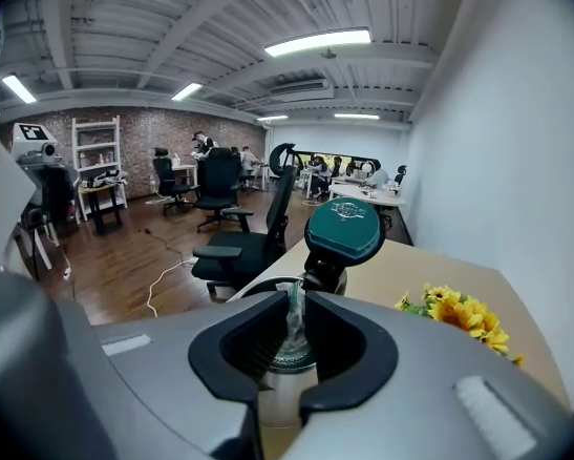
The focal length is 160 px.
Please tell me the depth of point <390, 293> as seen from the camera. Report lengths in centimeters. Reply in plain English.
The camera is separated from point <390, 293> by 39.6 cm.
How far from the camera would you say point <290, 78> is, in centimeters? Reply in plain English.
The z-distance from the camera to point <290, 78> is 282.5 cm.
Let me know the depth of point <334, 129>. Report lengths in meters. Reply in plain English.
Measured from the camera, point <334, 129> is 4.539 m away.
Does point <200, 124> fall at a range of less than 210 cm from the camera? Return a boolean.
false
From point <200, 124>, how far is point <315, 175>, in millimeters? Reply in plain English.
The estimated distance from point <315, 175> to point <200, 124> is 4091 mm.
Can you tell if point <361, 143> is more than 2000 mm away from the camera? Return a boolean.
true
